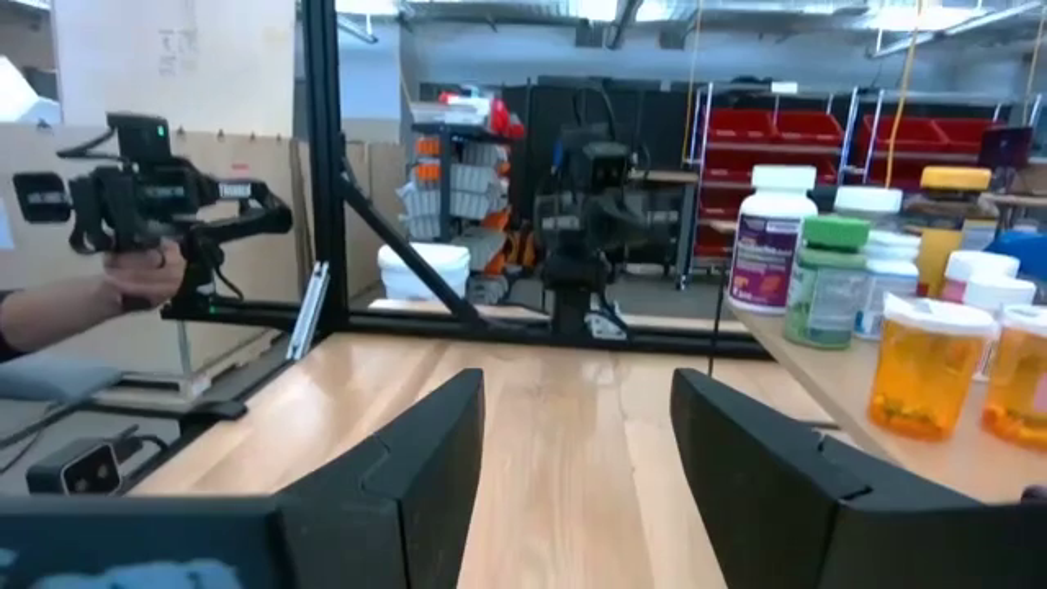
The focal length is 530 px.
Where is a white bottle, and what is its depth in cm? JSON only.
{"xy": [776, 210], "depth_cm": 45.0}
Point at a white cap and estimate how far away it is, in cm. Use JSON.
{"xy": [772, 177], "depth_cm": 45.9}
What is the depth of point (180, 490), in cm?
43.2
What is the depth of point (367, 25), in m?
4.412
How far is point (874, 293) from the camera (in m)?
0.409
